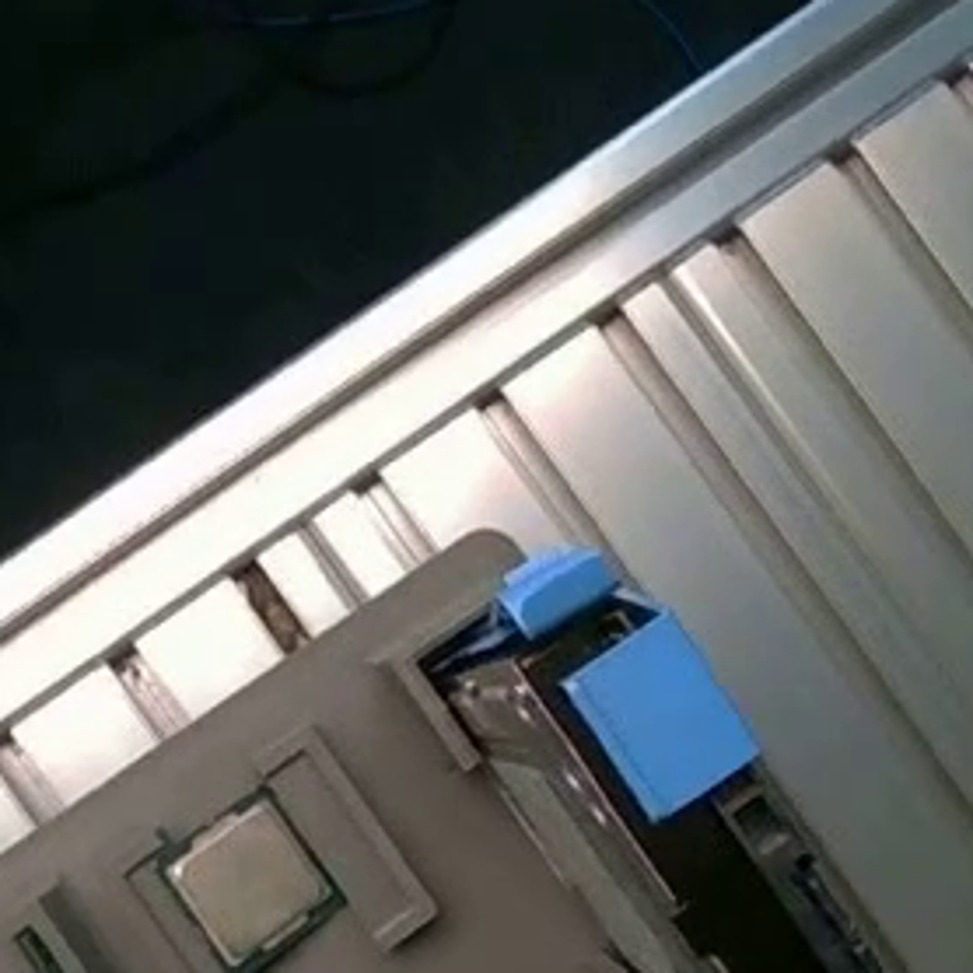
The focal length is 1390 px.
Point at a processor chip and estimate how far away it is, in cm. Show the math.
Position in the image: (246, 876)
Edge pixels: (211, 828), (289, 939)
Size in pixels = √((289 − 211)² + (939 − 828)²) = 136 px
Physical size ≈ 3.5 cm
Depth = focal length × physical size / size in pixels = 1390 × 3.5 / 136 = 35.8 cm
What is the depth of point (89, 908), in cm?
35.6
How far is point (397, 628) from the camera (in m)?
0.36
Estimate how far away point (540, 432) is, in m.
0.37
